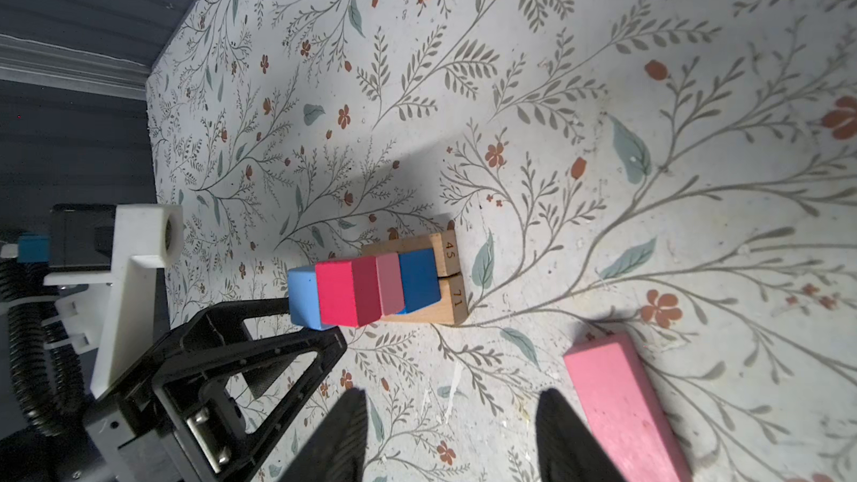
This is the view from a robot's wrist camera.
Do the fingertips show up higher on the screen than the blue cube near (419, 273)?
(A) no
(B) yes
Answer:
(A)
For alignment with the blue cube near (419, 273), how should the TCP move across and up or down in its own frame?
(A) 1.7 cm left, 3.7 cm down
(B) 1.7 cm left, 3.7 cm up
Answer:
(A)
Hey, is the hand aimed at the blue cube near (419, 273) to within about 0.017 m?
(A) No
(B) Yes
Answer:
(A)
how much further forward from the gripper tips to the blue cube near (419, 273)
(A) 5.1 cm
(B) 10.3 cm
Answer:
(B)
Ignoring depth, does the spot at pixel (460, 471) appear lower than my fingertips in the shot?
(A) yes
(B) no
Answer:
(A)
